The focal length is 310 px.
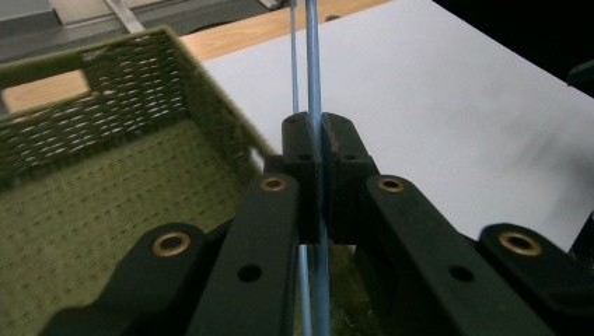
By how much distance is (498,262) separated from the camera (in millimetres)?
60

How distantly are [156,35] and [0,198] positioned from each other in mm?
213

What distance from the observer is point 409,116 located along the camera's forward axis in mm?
452

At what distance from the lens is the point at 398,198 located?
76 mm

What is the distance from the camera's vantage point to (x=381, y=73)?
0.503 meters

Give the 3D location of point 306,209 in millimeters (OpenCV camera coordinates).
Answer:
(3, 12, 93)

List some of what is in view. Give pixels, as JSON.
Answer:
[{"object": "blue wire hanger", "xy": [313, 63]}]

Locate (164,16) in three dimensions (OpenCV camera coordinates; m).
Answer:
(-0.720, -0.827, 1.639)

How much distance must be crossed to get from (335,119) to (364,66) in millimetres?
429

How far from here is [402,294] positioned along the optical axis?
2.44 inches

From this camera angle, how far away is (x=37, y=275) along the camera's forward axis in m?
0.256

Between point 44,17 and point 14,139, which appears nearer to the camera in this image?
point 14,139

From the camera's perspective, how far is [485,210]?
0.374 metres

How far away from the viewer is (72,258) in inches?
10.52

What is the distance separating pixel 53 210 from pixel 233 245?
317mm

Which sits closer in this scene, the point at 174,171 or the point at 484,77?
the point at 174,171

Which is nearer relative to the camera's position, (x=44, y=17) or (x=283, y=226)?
(x=283, y=226)

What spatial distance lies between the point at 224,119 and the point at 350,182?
0.205 meters
